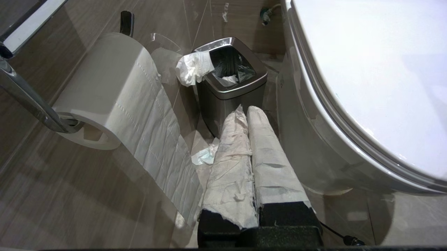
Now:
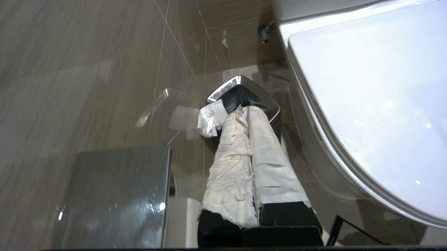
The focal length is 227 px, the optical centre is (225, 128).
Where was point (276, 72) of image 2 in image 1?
[268, 62]
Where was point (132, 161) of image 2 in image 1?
out of view
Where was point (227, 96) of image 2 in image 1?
[215, 56]
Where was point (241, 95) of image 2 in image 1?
[229, 61]
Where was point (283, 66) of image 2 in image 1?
[276, 59]
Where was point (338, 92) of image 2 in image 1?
[336, 47]
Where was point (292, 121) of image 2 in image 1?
[274, 109]
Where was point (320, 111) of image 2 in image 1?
[313, 63]
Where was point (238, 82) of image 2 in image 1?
[229, 43]
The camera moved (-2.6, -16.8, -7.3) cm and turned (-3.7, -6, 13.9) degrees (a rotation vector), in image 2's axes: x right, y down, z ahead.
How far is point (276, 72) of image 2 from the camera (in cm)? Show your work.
Same point in image 1: (268, 62)
Lens distortion: small
Corrected for the turn = (268, 62) rotated by (3.7, 6, -13.9) degrees = (274, 32)
Disparity in y = 32 - 72 = -40 px
Pixels from centre = 32 - 128 = -96 px
Depth = (focal length · move down - pixels from centre · move ahead) / disparity = (227 · (-16.8) - (-96) · (-7.3)) / (-40) = (-3813.6 - 700.8) / (-40) = -4514.4 / (-40) = 112.9 cm
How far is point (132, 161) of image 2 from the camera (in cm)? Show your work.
Same point in image 1: out of view, so can't triangulate
Depth ≈ 22.6 cm
